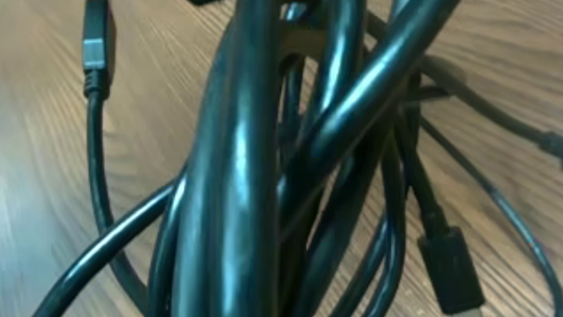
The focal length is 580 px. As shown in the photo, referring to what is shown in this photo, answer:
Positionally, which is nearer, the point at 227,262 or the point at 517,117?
the point at 227,262

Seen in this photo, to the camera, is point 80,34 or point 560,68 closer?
point 560,68

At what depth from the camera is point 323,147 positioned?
0.267 ft

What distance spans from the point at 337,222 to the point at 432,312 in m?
0.222

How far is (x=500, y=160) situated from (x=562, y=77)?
71mm

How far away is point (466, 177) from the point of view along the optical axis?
0.343 metres

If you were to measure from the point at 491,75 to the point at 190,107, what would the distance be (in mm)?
239

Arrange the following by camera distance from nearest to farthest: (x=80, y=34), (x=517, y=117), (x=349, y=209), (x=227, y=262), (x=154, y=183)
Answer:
1. (x=227, y=262)
2. (x=349, y=209)
3. (x=517, y=117)
4. (x=154, y=183)
5. (x=80, y=34)

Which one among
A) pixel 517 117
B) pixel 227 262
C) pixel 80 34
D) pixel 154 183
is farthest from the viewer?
pixel 80 34

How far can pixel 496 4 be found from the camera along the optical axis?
0.423m

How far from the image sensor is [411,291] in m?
0.311

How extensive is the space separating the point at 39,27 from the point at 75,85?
7.52 inches

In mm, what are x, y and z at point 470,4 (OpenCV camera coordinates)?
(139, -114, 434)

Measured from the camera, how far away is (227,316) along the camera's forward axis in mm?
61

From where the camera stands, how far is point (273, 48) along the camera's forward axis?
7.6 centimetres

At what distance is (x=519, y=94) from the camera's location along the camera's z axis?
36.5 cm

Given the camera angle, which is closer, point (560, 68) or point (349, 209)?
point (349, 209)

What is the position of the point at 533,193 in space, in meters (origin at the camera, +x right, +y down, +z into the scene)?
(0.136, 0.019, 0.320)

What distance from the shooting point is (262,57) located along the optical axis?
2.92 inches

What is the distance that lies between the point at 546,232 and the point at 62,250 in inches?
13.26

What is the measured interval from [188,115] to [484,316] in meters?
0.287

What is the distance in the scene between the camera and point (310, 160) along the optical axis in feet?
0.267

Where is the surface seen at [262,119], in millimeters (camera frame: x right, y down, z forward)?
(-2, -5, 69)
